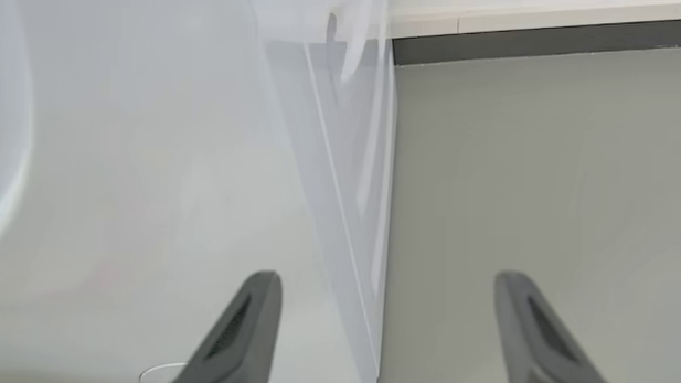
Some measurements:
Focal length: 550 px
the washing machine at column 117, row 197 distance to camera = 256 mm
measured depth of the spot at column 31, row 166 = 247 mm
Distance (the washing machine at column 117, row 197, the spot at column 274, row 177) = 76 mm
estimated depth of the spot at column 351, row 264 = 339 mm
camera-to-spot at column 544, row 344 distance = 84 mm
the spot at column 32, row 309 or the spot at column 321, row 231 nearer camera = the spot at column 321, row 231
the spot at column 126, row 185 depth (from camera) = 250 mm
